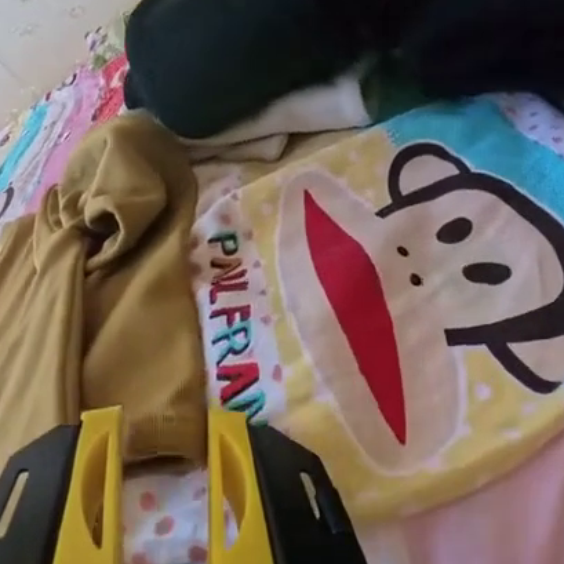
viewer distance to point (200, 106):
34 cm
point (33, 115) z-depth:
127 cm
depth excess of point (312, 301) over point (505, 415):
7 cm
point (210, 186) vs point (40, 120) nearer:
point (210, 186)
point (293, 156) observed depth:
38 cm
